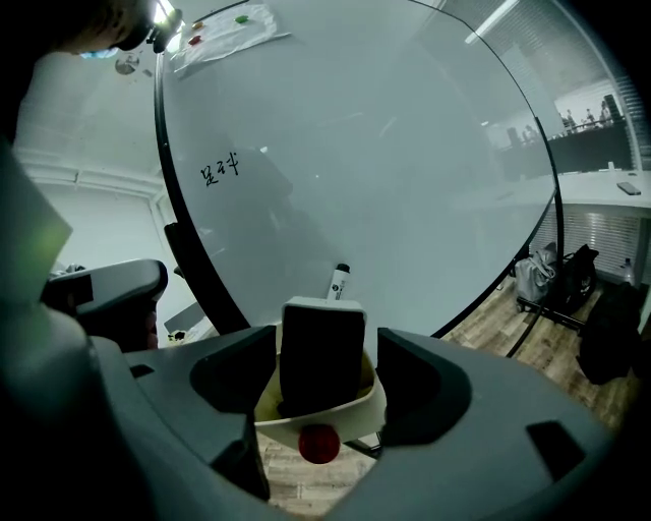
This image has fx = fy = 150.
What is the distance between the camera and pixel (281,161)? Tell me briefly.
It's 14.4 centimetres away.
camera to pixel (193,336) distance pls
Tell me briefly.
Around 115.7 centimetres.
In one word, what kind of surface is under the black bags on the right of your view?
Floor
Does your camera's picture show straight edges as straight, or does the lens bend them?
The wide-angle lens bends them, so long straight edges look strongly curved.
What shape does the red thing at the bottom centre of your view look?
Round, like a ball
Tell me how far into the scene pixel (212,148) sits, measured from the camera. Tell me briefly.
It's about 13.1 centimetres away.
Is the spot at (322,351) nearer to the camera than pixel (394,185), or the other way round? Tell me briefly.
The spot at (322,351), I think.
